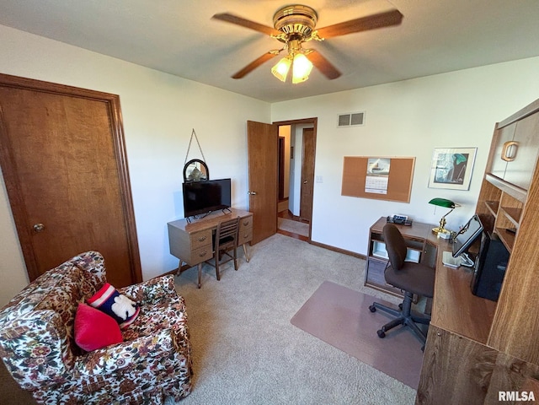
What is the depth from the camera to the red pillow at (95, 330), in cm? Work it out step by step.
Opposite edges: (74, 334), (122, 334)
True span parallel to the image plane ≈ 27.2 cm
Apparent span = 122 - 74 = 48 px
Focal length ≈ 220 px
Distance = focal length * true span / apparent span = 220 * 27.2 / 48 = 124.7 cm
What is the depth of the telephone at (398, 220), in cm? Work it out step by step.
Opposite edges: (386, 218), (412, 221)
True span parallel to the image plane ≈ 32.2 cm
Apparent span = sqrt((412 - 386)^2 + (221 - 218)^2) = 26 px
Distance = focal length * true span / apparent span = 220 * 32.2 / 26 = 272.5 cm
